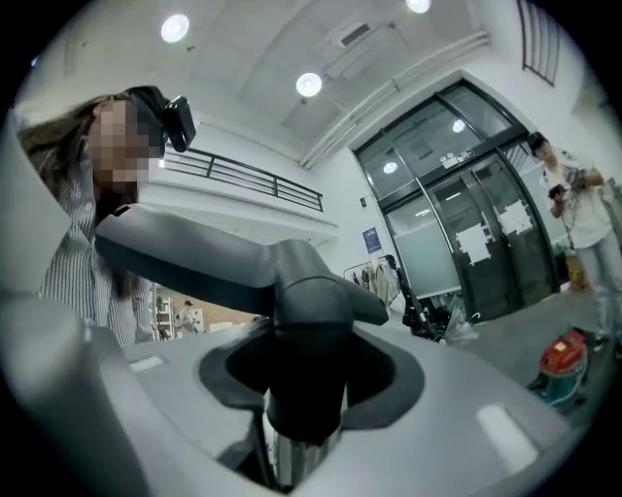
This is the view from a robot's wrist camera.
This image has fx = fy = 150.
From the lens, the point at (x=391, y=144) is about 110.1 in away.
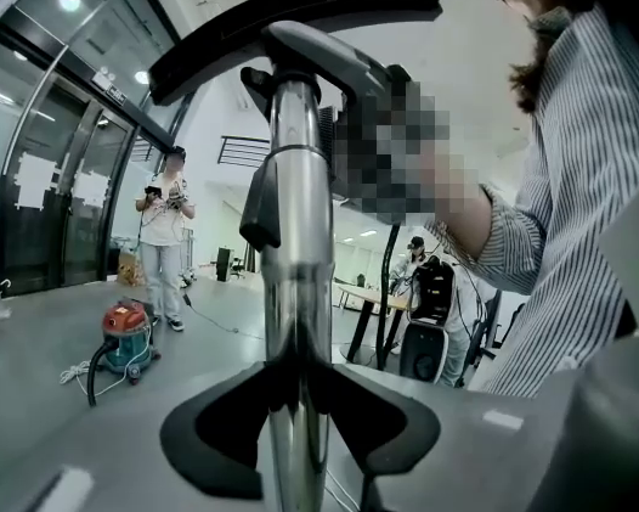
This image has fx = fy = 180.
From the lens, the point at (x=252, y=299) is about 133.2 in away.
